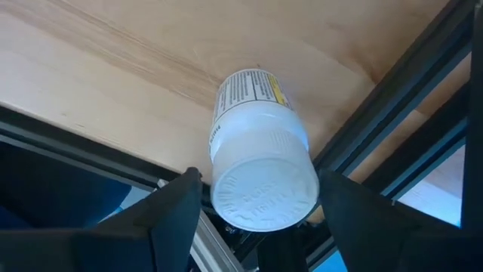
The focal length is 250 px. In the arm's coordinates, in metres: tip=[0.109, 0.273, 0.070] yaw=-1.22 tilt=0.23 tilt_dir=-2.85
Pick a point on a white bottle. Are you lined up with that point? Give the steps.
White bottle: at (259, 158)
Where the gripper would land: (264, 178)
Error right in the image ≈ -0.004 m
Error up in the image ≈ 0.023 m
Image right, in the arm's axes = (cos(yaw), sin(yaw)) = (cos(-1.22), sin(-1.22)) = (0.344, -0.939)
Image up, in the arm's axes = (-sin(yaw), cos(yaw)) = (0.939, 0.344)
Move = error right · image right + error up · image up = -0.004 · (0.344, -0.939) + 0.023 · (0.939, 0.344) = (0.020, 0.012) m
Goal = tip + move = (0.109, 0.273) + (0.020, 0.012) = (0.129, 0.285) m
Length of the move = √(0.020² + 0.012²) = 0.023 m
Lined up (within 0.02 m)? 0.023 ≥ 0.02, so no
